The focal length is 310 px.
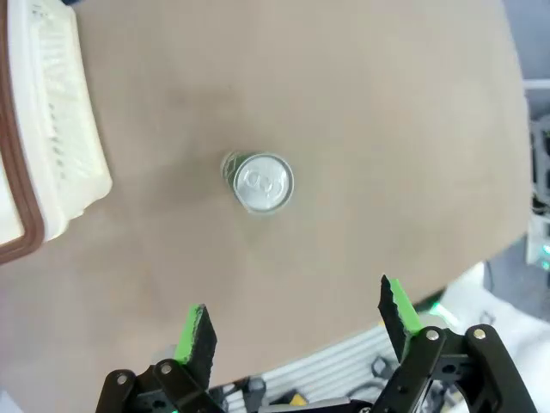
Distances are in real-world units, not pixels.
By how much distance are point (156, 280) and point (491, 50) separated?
73.6 centimetres

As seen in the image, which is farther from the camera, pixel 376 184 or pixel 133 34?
pixel 376 184

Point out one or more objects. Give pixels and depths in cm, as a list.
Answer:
- can [257,182]: 26.4 cm

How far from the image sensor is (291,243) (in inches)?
17.01

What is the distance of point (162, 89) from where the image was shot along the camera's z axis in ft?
1.099

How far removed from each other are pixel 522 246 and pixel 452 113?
2603mm

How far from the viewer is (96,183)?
30.2 cm

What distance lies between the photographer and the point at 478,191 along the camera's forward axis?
516 mm

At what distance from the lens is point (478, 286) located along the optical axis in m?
0.663

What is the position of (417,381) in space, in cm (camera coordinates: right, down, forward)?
(4.1, 4.8, 7.9)

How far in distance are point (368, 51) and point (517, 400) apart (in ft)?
1.489

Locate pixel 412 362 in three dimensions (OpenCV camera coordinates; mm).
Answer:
(42, 45, 87)

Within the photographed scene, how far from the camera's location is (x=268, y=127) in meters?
0.384

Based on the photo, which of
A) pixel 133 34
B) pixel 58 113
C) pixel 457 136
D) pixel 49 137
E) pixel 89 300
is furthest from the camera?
pixel 457 136

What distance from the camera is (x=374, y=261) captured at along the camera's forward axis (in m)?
0.479

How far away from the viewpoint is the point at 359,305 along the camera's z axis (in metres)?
0.493

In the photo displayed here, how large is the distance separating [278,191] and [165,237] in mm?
189

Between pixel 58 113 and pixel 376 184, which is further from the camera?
pixel 376 184
